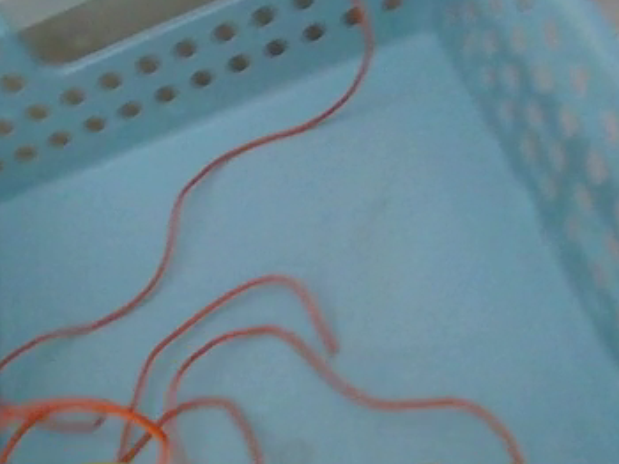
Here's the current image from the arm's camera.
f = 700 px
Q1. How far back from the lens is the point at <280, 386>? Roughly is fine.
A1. Somewhere near 0.21 metres.

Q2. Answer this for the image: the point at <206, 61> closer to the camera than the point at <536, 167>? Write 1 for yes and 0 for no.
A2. 0

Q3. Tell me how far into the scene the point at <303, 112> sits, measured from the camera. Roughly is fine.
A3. Roughly 0.26 metres.

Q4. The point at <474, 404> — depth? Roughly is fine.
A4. Roughly 0.20 metres from the viewpoint.

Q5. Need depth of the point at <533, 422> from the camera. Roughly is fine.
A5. I'd say 0.20 metres.

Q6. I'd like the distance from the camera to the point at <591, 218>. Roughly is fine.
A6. That's 0.18 metres.

